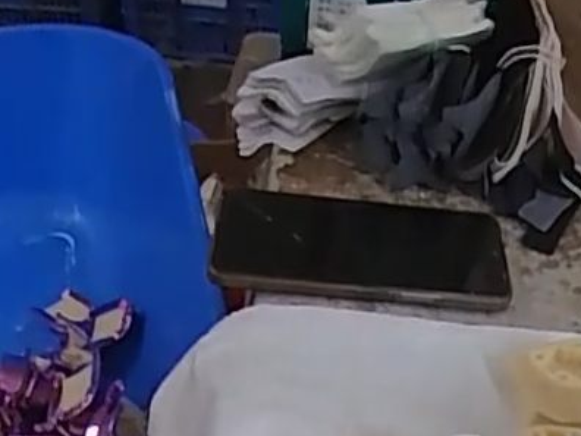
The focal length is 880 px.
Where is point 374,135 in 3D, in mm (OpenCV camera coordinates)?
(52, -50, 540)

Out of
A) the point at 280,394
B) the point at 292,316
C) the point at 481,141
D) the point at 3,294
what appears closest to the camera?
the point at 280,394

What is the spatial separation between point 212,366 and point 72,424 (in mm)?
219

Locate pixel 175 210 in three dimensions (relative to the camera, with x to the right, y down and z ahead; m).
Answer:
(-0.102, -0.006, 0.801)

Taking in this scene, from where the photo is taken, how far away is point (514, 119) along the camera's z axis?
545mm

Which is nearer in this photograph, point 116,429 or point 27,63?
point 116,429

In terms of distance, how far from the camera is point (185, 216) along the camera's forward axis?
0.79 metres

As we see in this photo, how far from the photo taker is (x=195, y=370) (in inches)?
17.15

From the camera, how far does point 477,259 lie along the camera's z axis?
0.48m

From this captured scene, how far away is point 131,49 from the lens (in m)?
0.81

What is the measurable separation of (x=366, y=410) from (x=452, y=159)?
19.5 centimetres

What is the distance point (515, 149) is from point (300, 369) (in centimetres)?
21.0

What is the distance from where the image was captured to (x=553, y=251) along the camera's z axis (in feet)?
1.69

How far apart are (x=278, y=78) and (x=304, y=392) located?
241 millimetres

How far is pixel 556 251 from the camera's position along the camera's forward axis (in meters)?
0.51

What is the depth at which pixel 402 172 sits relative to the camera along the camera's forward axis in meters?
0.55

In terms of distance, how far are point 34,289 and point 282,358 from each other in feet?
1.45

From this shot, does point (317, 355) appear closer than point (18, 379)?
Yes

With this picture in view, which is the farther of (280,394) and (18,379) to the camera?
(18,379)

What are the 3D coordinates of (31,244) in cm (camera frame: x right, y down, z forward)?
(-25.2, 2.7, 89.1)

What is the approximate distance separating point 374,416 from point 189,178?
41.4 cm

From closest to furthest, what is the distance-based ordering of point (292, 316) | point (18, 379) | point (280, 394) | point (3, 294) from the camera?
1. point (280, 394)
2. point (292, 316)
3. point (18, 379)
4. point (3, 294)

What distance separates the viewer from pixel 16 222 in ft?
2.94
